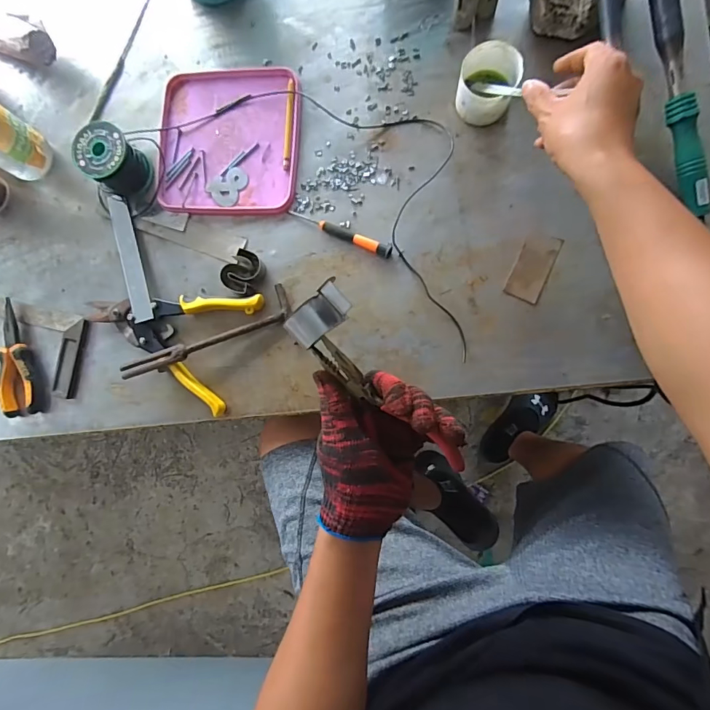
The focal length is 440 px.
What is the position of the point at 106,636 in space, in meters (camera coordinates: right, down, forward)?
(-0.780, 0.883, 1.286)

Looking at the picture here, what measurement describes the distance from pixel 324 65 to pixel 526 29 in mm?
248

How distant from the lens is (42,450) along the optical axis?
1331mm

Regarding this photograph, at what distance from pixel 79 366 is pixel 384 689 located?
0.532 meters

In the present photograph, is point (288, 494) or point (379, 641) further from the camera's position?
point (288, 494)

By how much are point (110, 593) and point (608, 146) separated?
1630mm

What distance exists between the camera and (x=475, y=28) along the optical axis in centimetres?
56.4

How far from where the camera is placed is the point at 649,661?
460 mm

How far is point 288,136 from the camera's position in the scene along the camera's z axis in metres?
0.562

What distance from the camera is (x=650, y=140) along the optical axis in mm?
528

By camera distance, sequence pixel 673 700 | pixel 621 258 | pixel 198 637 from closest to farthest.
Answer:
pixel 621 258 < pixel 673 700 < pixel 198 637

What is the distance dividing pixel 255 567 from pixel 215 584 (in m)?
0.135

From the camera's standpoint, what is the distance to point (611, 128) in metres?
0.374

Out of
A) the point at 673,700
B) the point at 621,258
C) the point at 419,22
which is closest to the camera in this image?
the point at 621,258

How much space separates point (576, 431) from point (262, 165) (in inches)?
43.22

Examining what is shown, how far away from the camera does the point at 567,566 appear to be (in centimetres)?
54.2

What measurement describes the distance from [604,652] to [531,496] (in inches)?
10.73

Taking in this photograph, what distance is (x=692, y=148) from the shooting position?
0.503m

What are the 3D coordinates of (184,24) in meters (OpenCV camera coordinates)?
(-0.236, -0.453, 0.596)

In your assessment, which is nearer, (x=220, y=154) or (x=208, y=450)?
(x=220, y=154)

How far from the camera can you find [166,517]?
1.302 metres

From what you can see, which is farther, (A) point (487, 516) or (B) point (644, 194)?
(A) point (487, 516)

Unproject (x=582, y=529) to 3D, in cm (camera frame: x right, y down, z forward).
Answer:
(29.7, 23.0, 59.2)
